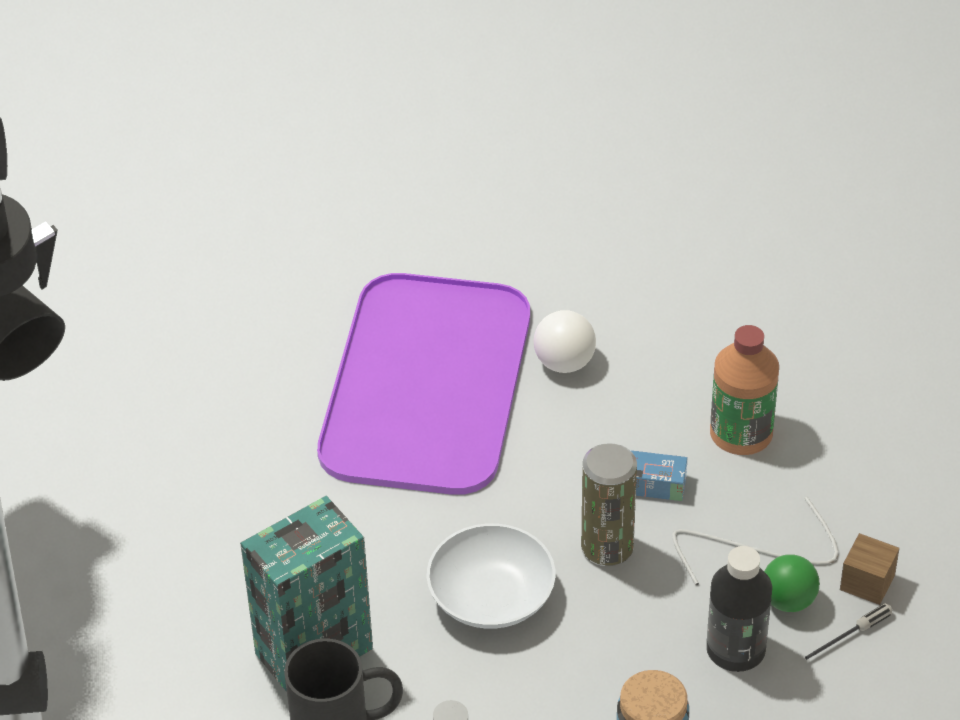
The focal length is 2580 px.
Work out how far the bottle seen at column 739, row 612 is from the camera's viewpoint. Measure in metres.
~2.42 m.
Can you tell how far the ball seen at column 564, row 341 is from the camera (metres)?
~2.72 m.
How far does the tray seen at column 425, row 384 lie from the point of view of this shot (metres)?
~2.75 m.
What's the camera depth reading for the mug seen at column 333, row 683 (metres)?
~2.44 m.
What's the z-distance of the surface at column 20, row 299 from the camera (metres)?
~2.44 m.
